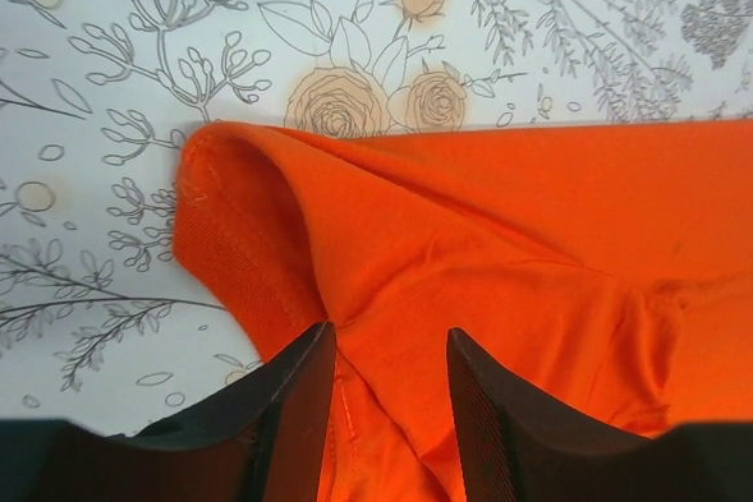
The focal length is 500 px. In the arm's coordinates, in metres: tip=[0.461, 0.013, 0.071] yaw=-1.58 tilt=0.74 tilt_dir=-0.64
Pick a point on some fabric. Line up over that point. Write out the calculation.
Fabric: pixel (627, 263)
Where the gripper would land: (344, 302)
Offset right in the image ≈ 0.167 m
Offset up in the image ≈ -0.010 m, ignoring height (the point only appears above the landing spot because of the viewpoint)
Image right, in the arm's axes = (cos(yaw), sin(yaw)) = (cos(-1.58), sin(-1.58)) = (-0.009, -1.000)
Image up, in the arm's axes = (-sin(yaw), cos(yaw)) = (1.000, -0.009)
Move = offset right * image right + offset up * image up = 0.167 * (-0.009, -1.000) + (-0.010) * (1.000, -0.009) = (-0.012, -0.167) m
Goal = tip + move = (0.461, 0.013) + (-0.012, -0.167) = (0.449, -0.154) m
Distance to move = sqrt((-0.012)^2 + (-0.167)^2) = 0.167 m
Already lined up (within 0.02 m)? 0.167 >= 0.02, so no
